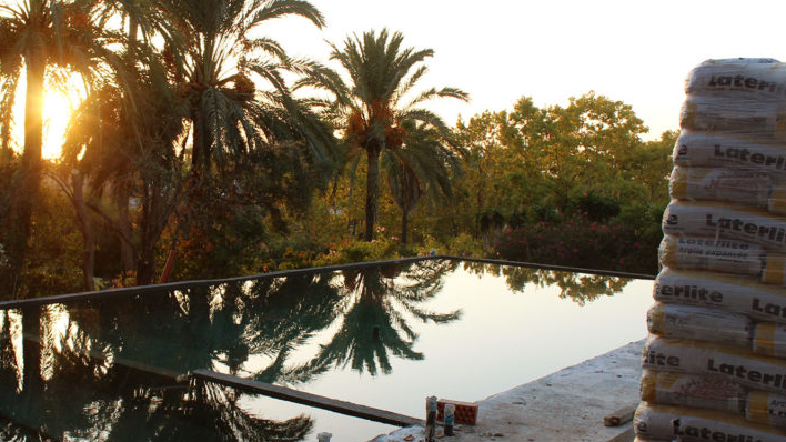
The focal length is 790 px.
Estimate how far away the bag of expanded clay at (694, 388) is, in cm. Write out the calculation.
Edge pixels: (639, 385), (747, 398)
Actual span ~ 40.0 cm
Span in the image = sqrt((747 - 639)**2 + (398 - 385)**2) = 109 px
Distance from the camera = focal length * actual span / span in the image = 790 * 40.0 / 109 = 289.9 cm
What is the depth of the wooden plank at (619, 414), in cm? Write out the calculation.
Edge pixels: (603, 423), (636, 408)
Actual span ~ 18.1 cm
Span in the image = sqrt((636 - 603)**2 + (423 - 408)**2) = 36 px
Distance from the camera = focal length * actual span / span in the image = 790 * 18.1 / 36 = 397.2 cm
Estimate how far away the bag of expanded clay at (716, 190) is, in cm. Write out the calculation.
Edge pixels: (669, 178), (773, 188)
Actual span ~ 38.6 cm
Span in the image = sqrt((773 - 669)**2 + (188 - 178)**2) = 104 px
Distance from the camera = focal length * actual span / span in the image = 790 * 38.6 / 104 = 293.2 cm
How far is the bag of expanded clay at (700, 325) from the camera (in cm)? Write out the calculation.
Edge pixels: (646, 318), (752, 331)
Actual span ~ 39.4 cm
Span in the image = sqrt((752 - 646)**2 + (331 - 318)**2) = 107 px
Distance from the camera = focal length * actual span / span in the image = 790 * 39.4 / 107 = 290.9 cm
